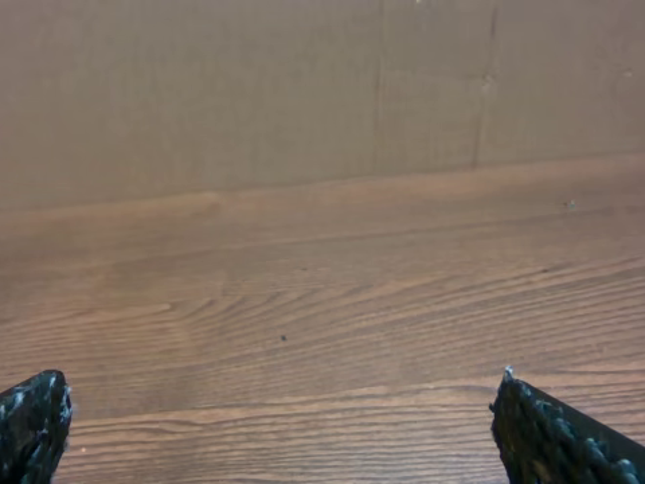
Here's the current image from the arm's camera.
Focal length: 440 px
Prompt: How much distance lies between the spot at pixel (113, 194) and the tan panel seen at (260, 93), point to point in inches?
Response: 9.9 in

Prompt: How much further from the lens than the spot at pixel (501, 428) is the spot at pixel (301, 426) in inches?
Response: 7.2 in

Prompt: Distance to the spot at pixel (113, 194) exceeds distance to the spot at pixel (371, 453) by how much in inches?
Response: 13.1 in

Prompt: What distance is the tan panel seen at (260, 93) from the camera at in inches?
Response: 22.1 in

